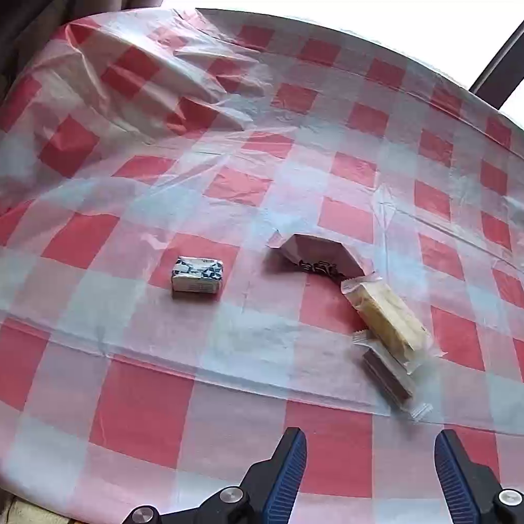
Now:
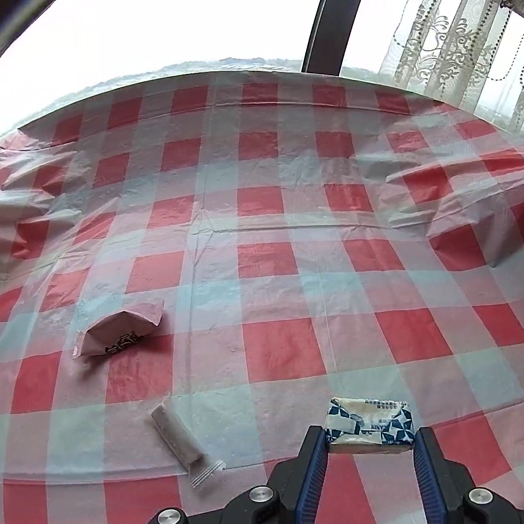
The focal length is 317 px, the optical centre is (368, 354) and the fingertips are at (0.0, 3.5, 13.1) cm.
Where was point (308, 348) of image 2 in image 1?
[474, 346]
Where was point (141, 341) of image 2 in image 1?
[337, 277]
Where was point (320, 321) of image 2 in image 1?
[481, 328]
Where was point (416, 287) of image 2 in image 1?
out of view
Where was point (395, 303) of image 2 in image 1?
out of view
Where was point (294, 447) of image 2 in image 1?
[465, 420]
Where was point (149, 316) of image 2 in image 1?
[358, 261]
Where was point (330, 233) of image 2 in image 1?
[483, 256]
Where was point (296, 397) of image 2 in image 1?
[467, 381]
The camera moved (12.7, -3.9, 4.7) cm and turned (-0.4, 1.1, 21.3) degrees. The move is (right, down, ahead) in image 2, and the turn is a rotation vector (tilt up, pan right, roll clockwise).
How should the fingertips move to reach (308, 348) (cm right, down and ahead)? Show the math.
Match in image 1: (474, 346)
Lens distortion: small
With the camera's turn undone = (474, 346) rotated by (0.4, -1.1, -21.3) degrees = (457, 307)
Parallax in x = 457 - 308 = 149 px
Pixels from centre = 457 - 368 = 89 px
Depth = (focal length × move right - pixels from centre × move ahead) / parallax = (317 × 12.7 - 89 × 4.7) / 149 = (4025.9 - 418.3) / 149 = 3607.6 / 149 = 24.2 cm
Right of the camera = (x - centre x) × depth / focal length = (308 - 368) × 24.2 / 317 = -4.6 cm
Down from the camera = (y - centre y) × depth / focal length = (348 - 354) × 24.2 / 317 = -0.5 cm
From the fingertips = (right, down, depth) - fingertips = (-4.6, -0.5, 24.2) - (0.0, 3.5, 13.1) = (-4.6, -4.0, 11.1) cm
If I closed now, would that point be between the fingertips? no
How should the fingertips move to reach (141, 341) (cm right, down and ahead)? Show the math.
Match in image 1: (337, 277)
Lens distortion: too large to triangulate
Depth ≈ 19.8 cm
Right of the camera ≈ -17.5 cm
Down from the camera ≈ -1.0 cm
From the fingertips = (right, down, depth) - fingertips = (-17.5, -1.0, 19.8) - (0.0, 3.5, 13.1) = (-17.5, -4.5, 6.7) cm
If I closed now, would that point be between the fingertips? no
